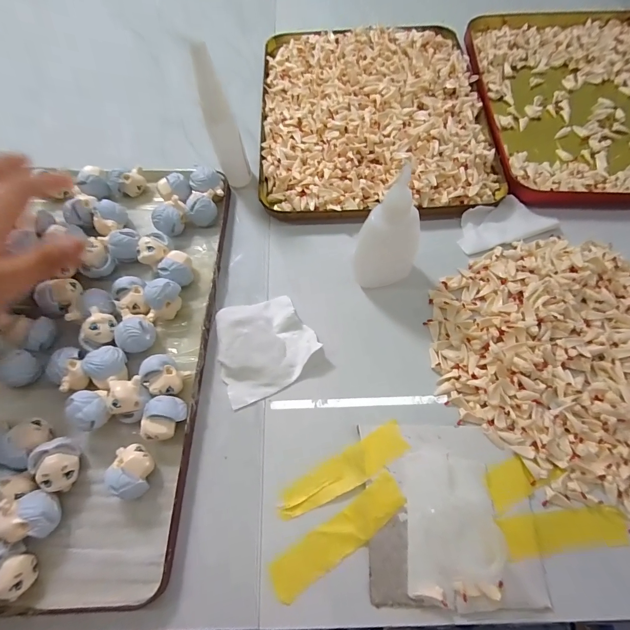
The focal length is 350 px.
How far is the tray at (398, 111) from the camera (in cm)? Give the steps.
Opposite edges: (259, 159), (499, 159)
Actual size ≈ 21.9 cm
Apparent size = 499 − 259 = 240 px
Depth = focal length × actual size / apparent size = 350 × 21.9 / 240 = 31.9 cm
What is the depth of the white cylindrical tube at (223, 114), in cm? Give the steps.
Opposite edges: (193, 40), (242, 188)
Actual size ≈ 11.7 cm
Apparent size = √((242 − 193)² + (188 − 40)²) = 156 px
Depth = focal length × actual size / apparent size = 350 × 11.7 / 156 = 26.2 cm
